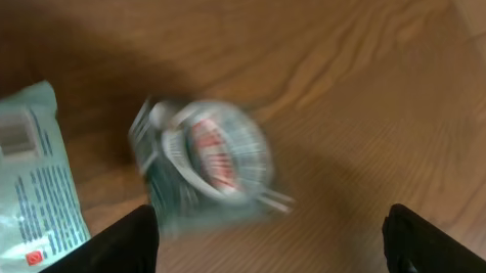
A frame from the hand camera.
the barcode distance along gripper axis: 6.0 cm
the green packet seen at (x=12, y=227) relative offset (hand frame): 10.7 cm to the left, 3.4 cm down, 3.1 cm forward
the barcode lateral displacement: 11.6 cm to the left
